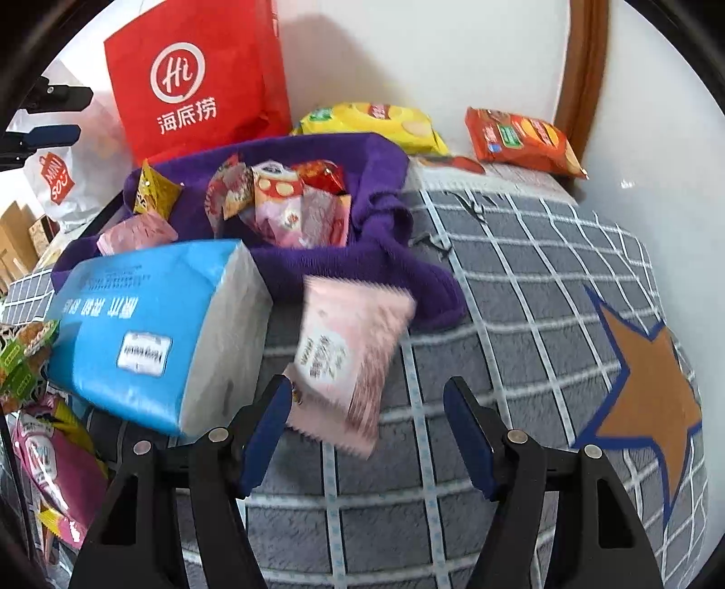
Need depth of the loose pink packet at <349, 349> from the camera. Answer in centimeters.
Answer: Its depth is about 12.2 centimeters.
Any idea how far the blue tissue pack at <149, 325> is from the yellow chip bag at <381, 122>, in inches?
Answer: The distance is about 12.6 inches.
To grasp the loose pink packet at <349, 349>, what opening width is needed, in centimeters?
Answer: 4.2 centimeters or so.
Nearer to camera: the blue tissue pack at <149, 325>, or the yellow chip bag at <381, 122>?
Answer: The blue tissue pack is the nearer one.
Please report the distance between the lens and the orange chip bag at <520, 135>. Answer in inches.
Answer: The orange chip bag at <520, 135> sits about 11.5 inches away.
